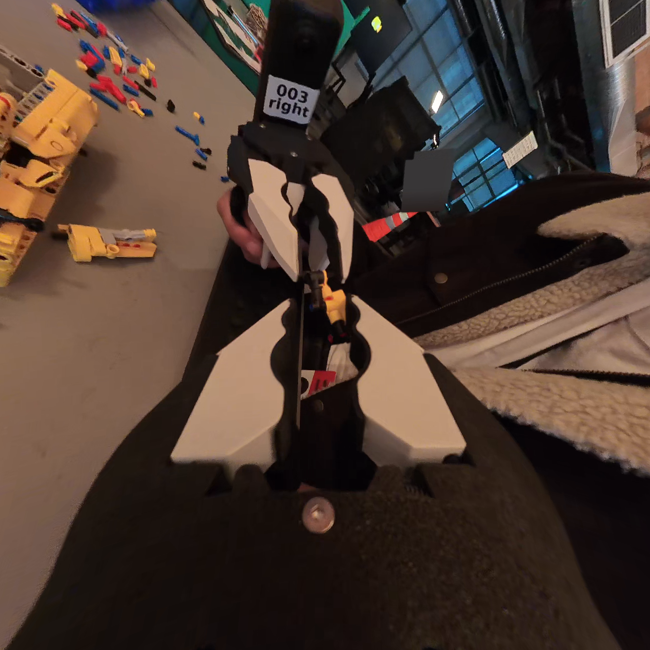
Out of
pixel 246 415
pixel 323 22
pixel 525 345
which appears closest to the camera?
pixel 246 415

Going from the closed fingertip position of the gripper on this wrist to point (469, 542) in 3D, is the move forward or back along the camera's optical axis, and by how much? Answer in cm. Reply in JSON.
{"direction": "back", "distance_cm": 10.6}

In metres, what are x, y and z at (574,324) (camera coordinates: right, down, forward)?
(0.204, 0.000, 0.222)

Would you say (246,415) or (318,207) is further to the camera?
(318,207)

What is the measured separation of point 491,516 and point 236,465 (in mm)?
54

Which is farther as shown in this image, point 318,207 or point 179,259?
point 179,259

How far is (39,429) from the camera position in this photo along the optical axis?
14.5 centimetres

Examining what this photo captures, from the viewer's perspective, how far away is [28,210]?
0.502 feet

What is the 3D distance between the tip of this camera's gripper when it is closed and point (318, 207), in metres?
0.09

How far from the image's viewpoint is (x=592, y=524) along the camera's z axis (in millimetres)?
157

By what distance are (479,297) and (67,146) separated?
1.110 ft

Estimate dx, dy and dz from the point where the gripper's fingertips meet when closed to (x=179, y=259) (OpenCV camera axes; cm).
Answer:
(-13.9, -4.8, 10.8)

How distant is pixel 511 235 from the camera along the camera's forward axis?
296 millimetres

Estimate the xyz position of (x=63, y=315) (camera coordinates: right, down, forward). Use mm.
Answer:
(-168, -6, 175)

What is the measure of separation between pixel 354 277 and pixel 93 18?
445mm

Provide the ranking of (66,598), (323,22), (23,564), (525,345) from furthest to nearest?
(525,345)
(323,22)
(23,564)
(66,598)

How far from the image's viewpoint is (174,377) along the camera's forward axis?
208mm

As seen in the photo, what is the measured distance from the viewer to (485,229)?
313 millimetres

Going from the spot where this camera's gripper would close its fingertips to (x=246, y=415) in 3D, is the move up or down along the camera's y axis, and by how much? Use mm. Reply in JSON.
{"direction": "down", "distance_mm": 38}

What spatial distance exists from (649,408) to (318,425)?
240 millimetres

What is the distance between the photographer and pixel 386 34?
15.369 ft

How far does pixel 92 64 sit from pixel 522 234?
48.8 cm

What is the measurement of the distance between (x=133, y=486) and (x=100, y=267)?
8.27 inches

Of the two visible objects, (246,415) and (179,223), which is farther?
(179,223)

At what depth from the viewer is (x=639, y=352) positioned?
0.19 metres

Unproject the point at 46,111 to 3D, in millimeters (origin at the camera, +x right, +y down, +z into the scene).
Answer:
(-182, -139, 178)

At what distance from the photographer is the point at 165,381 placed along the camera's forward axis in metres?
0.20
